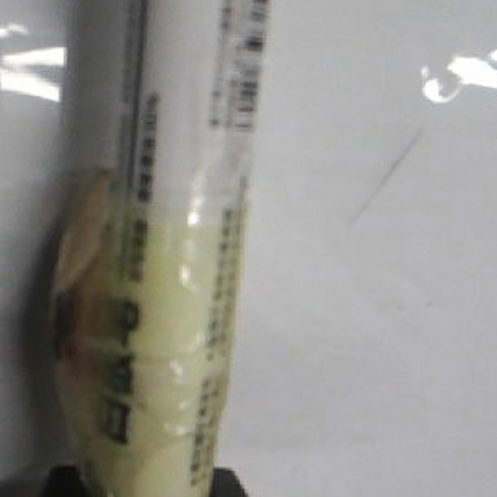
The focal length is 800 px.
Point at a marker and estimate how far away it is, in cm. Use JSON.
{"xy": [145, 287], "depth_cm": 9.1}
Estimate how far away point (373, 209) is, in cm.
12.8
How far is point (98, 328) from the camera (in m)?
0.095
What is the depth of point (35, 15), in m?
0.105
